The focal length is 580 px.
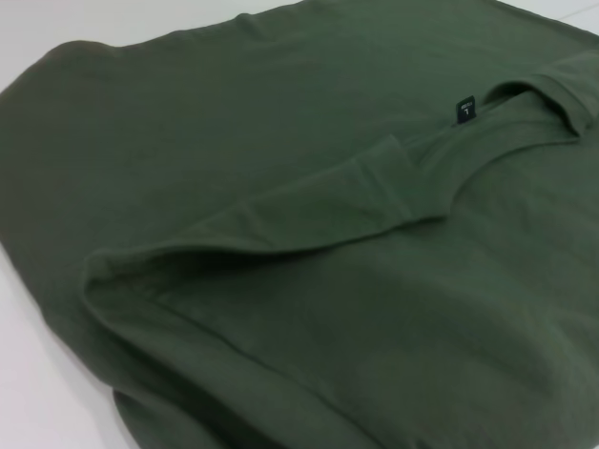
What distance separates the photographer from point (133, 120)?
409 mm

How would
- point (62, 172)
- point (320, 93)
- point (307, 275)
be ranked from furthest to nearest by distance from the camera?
point (320, 93), point (62, 172), point (307, 275)

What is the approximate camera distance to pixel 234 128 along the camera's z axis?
41.0 cm

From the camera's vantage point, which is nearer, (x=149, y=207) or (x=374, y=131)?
(x=149, y=207)

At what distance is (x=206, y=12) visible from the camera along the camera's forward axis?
52.4 centimetres

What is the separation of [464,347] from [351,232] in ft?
0.30

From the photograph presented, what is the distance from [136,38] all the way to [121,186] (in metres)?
0.18

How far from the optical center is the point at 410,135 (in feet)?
1.35

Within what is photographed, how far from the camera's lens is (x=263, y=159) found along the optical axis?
385mm

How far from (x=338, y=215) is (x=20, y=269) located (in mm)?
176

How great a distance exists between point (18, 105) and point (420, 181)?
28.2 cm

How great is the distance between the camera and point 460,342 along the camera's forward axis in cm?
27.8

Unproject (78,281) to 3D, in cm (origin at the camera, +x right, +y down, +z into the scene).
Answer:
(-11.3, 2.9, 29.8)

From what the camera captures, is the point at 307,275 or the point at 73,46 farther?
the point at 73,46

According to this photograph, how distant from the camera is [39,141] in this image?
38.5cm

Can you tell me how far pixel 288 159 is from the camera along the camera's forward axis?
386 millimetres

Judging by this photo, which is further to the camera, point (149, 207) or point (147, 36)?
point (147, 36)

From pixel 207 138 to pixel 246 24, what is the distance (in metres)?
0.16

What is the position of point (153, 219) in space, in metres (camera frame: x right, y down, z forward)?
(-0.085, -0.003, 0.337)

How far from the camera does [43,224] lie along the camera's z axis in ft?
1.09

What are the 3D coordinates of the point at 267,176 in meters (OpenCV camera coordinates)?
(-0.020, -0.031, 0.371)

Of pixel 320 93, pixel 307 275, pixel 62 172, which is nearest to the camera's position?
pixel 307 275

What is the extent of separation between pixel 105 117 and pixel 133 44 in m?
0.10
